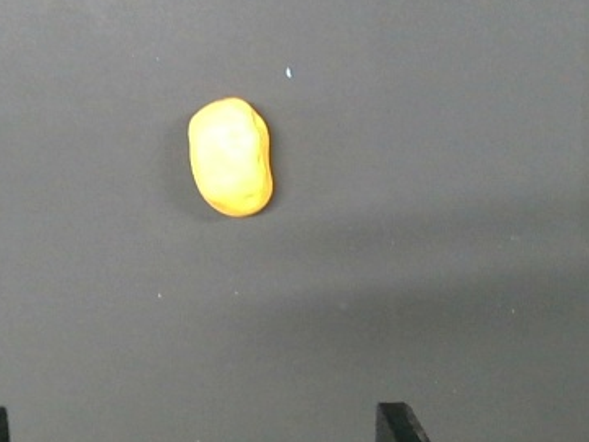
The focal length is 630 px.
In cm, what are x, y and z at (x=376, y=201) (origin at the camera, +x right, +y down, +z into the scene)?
(6.7, -1.7, 54.0)

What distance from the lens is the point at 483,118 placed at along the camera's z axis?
1.734 ft

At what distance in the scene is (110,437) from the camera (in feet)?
1.89

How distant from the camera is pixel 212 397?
0.57 metres

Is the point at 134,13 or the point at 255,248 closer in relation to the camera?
the point at 134,13

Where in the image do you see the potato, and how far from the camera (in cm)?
[230,157], 47.3 cm

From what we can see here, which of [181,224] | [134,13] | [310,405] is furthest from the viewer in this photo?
[310,405]

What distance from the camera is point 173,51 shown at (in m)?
0.50

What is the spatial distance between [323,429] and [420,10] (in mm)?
372

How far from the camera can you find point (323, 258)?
0.55 meters

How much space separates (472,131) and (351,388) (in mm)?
247

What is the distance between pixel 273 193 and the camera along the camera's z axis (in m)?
0.53

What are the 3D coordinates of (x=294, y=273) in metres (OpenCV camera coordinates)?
(-0.001, 0.045, 0.550)

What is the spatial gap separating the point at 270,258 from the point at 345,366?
0.12m

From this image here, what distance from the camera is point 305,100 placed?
51.8cm

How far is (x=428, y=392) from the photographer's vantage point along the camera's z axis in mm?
581

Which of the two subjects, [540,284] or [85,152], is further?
[540,284]

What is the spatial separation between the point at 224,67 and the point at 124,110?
8.9 cm
